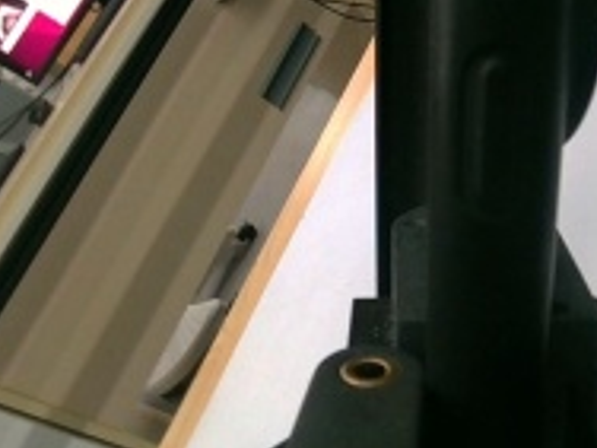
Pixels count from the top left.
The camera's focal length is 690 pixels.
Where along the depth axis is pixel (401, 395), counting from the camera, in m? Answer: Around 0.070 m.
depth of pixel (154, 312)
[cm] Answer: It's roughly 152.3 cm from the lens.
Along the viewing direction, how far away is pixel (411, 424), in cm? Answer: It's about 6.6 cm away.
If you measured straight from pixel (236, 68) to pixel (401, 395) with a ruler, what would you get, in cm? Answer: It's about 156.0 cm.
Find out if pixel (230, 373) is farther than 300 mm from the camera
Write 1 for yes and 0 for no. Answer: 1
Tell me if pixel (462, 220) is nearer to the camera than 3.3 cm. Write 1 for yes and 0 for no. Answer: 0
